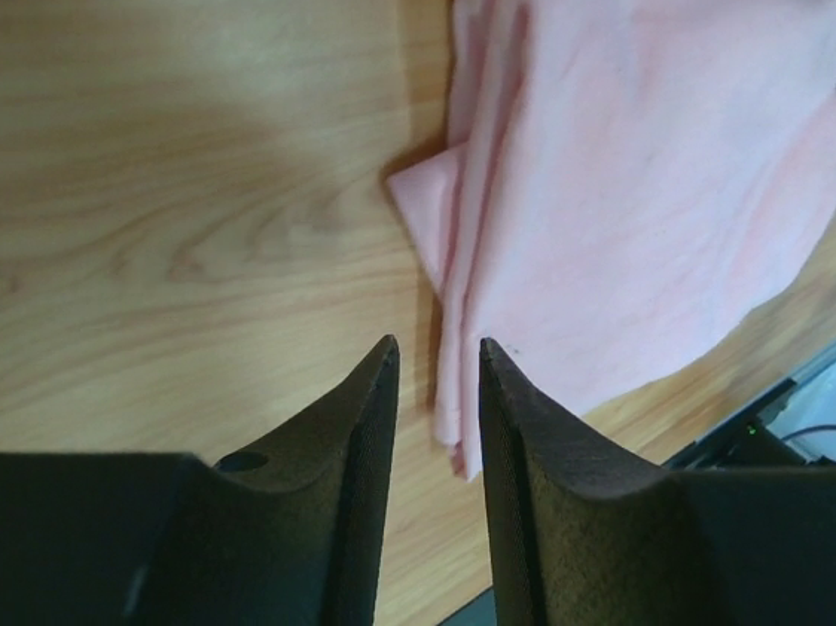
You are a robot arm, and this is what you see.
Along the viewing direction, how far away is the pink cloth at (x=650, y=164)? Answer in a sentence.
It's 18.9 cm away.
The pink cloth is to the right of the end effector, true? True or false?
true
